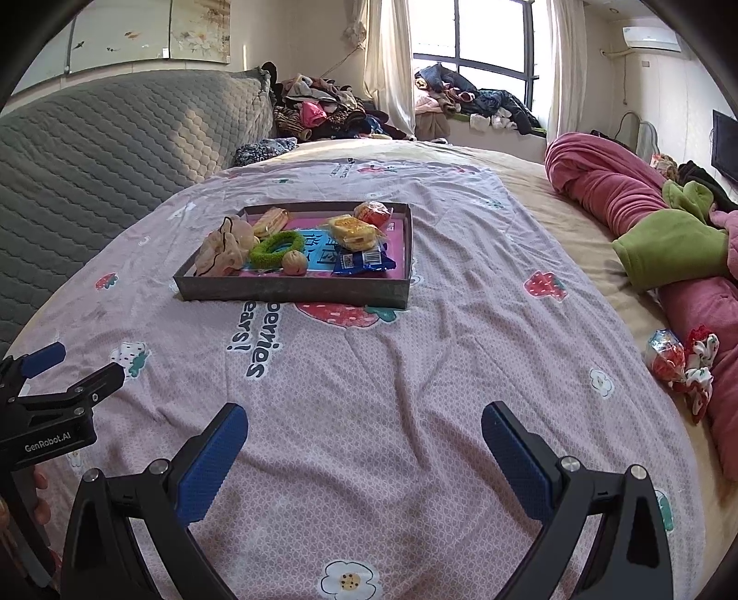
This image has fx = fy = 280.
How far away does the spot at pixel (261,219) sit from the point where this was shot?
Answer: about 42.4 centimetres
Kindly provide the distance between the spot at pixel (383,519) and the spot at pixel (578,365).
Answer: about 21.8 centimetres
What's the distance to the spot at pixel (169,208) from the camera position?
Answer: about 59.0 centimetres
